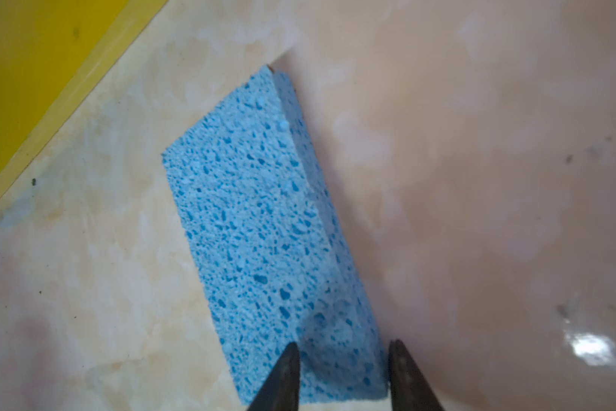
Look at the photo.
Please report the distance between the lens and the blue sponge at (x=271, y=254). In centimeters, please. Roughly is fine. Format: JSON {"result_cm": 10}
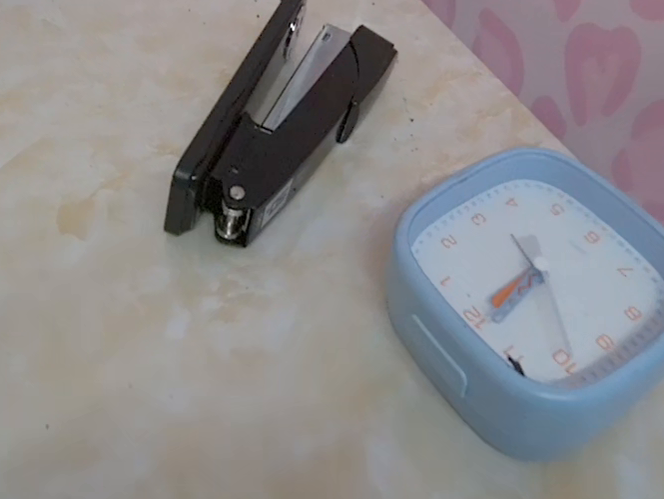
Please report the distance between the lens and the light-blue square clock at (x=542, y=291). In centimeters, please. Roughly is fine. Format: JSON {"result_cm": 22}
